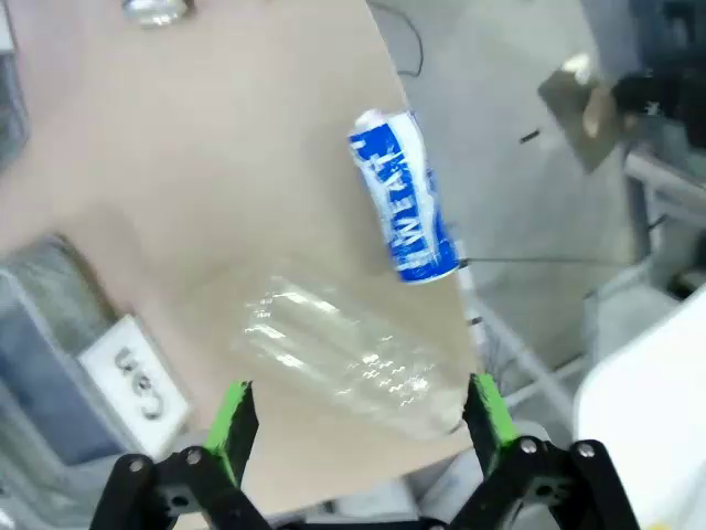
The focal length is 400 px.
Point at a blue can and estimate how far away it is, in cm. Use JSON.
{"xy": [388, 151], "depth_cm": 26.4}
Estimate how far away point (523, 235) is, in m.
1.314
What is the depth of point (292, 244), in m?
0.323
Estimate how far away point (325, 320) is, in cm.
34.7
